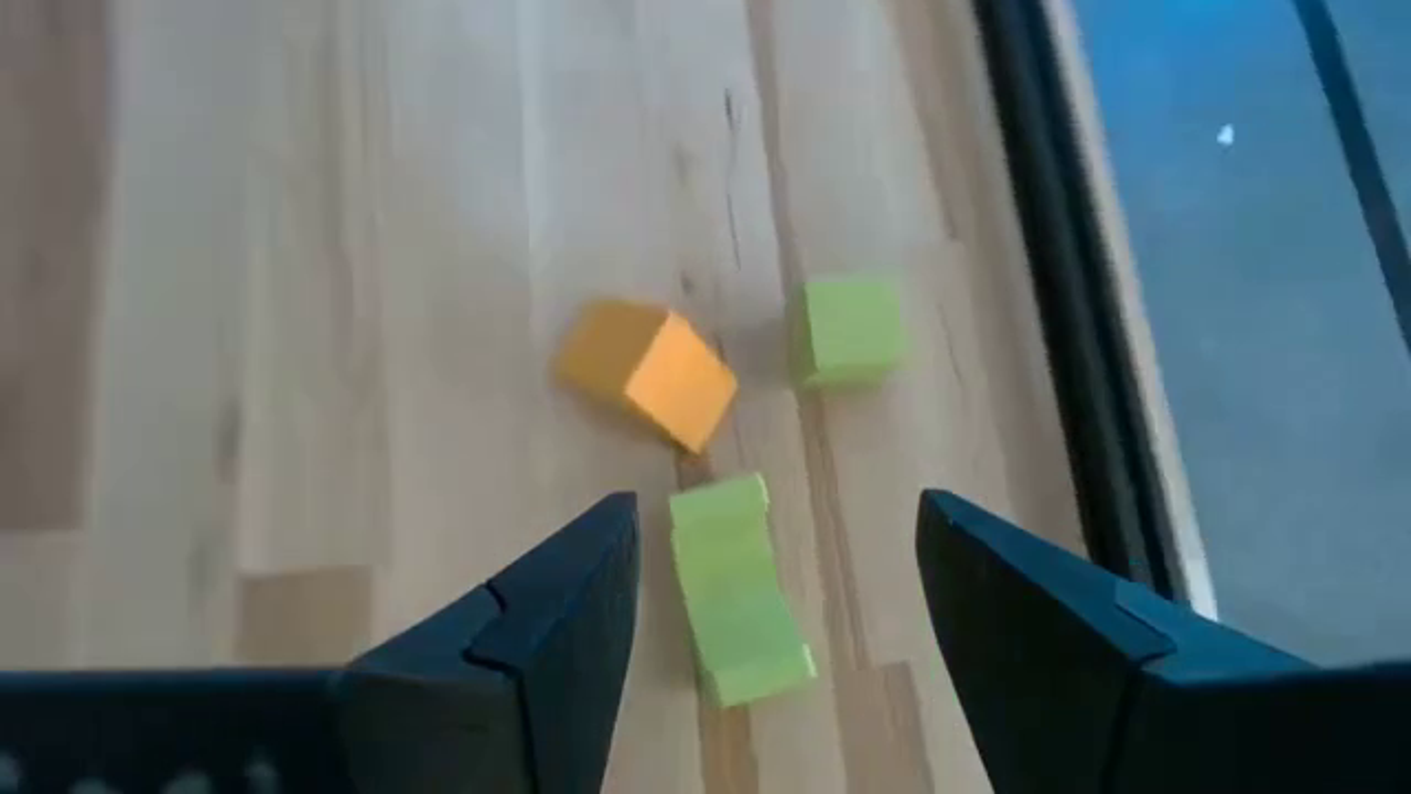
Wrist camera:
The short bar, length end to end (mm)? Around 61 mm long.
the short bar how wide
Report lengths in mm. Close to 30 mm.
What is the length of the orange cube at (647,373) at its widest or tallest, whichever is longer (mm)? It's about 59 mm long.
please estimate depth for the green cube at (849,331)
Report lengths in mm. It's about 224 mm away.
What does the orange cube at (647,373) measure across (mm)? That'd be about 33 mm.
